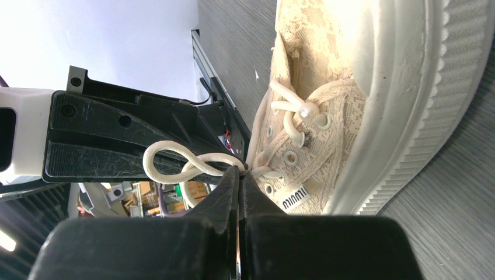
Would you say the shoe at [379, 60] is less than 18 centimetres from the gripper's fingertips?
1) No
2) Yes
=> 2) Yes
